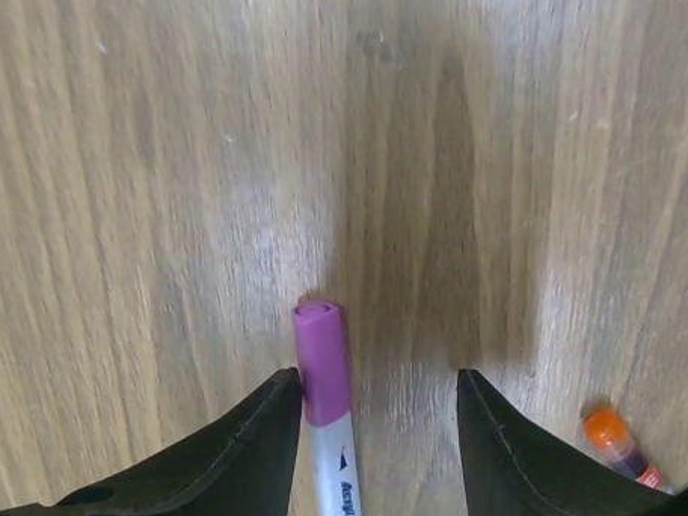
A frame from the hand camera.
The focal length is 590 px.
> From the jaws, how far left or right is the orange marker seen at (605, 430) (cm)? Round it.
right: 6 centimetres
> For this frame, decide whether the end effector is aligned with the pink marker seen at (317, 320) to within 3 centimetres.
yes
> Give me the range from the camera to the orange marker seen at (605, 430). In cm, please. Round it.
16 centimetres
> Is the pink marker seen at (317, 320) still farther away than 2.5 centimetres along the line the tool tip is pointing?
no
